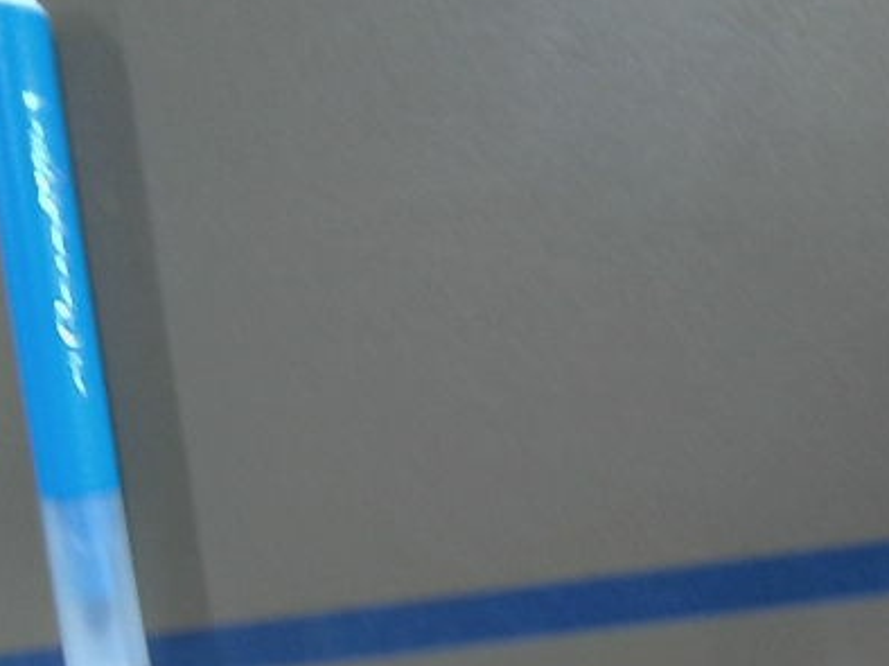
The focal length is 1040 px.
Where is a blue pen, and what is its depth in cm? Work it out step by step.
Location: (7, 28)
Edge pixels: (15, 337), (95, 324)
Size in the image = √((95 − 15)² + (337 − 324)²) = 81 px
Physical size ≈ 1.5 cm
Distance from the camera = focal length × physical size / size in the image = 1040 × 1.5 / 81 = 19.3 cm
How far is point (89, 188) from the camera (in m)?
0.21
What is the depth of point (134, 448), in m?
0.21
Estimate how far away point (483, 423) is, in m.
0.20
